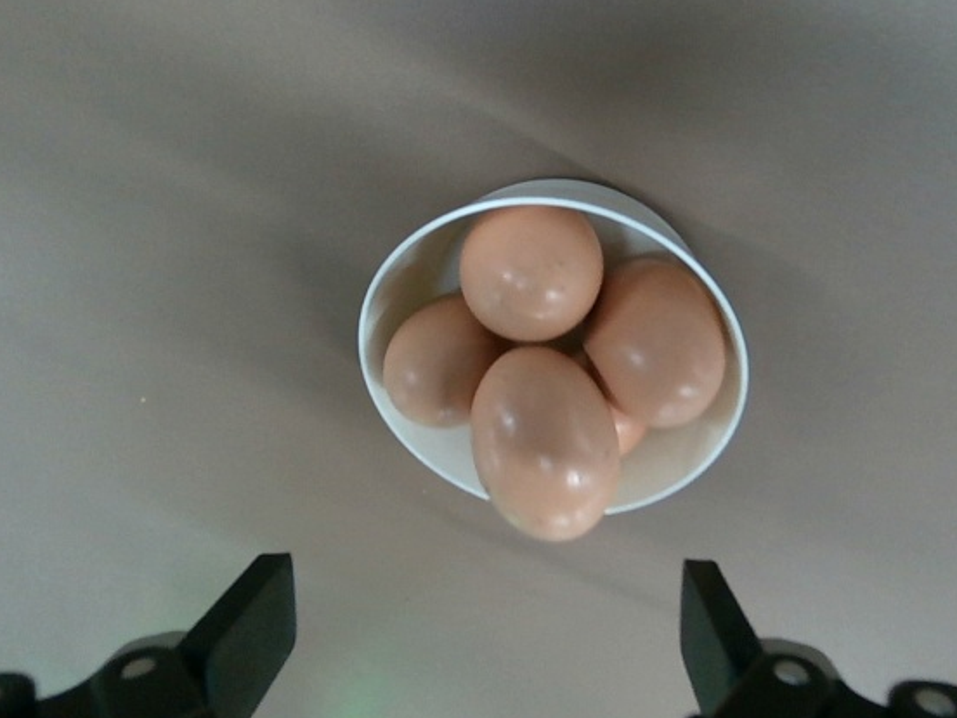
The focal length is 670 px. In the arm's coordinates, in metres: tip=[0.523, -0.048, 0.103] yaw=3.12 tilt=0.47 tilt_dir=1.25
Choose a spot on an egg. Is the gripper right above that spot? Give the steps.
Egg: at (543, 429)
Where the gripper would land: (515, 479)
Gap right in the image ≈ 0.007 m
Gap up in the image ≈ 0.013 m
Image right, in the arm's axes = (cos(yaw), sin(yaw)) = (cos(3.12), sin(3.12)) = (-1.000, 0.022)
Image up, in the arm's axes = (-sin(yaw), cos(yaw)) = (-0.022, -1.000)
Move = gap right × image right + gap up × image up = 0.007 × (-1.000, 0.022) + 0.013 × (-0.022, -1.000) = (-0.007, -0.013) m
Goal = tip + move = (0.523, -0.048) + (-0.007, -0.013) = (0.516, -0.061) m
Distance to move = √((-0.007)² + (-0.013)²) = 0.015 m
Lined up (within 0.02 m)? 0.015 < 0.02, so yes
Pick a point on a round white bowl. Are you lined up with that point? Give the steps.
Round white bowl: at (416, 274)
Where the gripper would land: (515, 479)
Gap right in the image ≈ -0.038 m
Gap up in the image ≈ 0.039 m
Image right, in the arm's axes = (cos(yaw), sin(yaw)) = (cos(3.12), sin(3.12)) = (-1.000, 0.022)
Image up, in the arm's axes = (-sin(yaw), cos(yaw)) = (-0.022, -1.000)
Move = gap right × image right + gap up × image up = -0.038 × (-1.000, 0.022) + 0.039 × (-0.022, -1.000) = (0.037, -0.040) m
Goal = tip + move = (0.523, -0.048) + (0.037, -0.040) = (0.560, -0.088) m
Distance to move = √(0.037² + (-0.040)²) = 0.054 m
Lined up (within 0.02 m)? 0.054 ≥ 0.02, so no
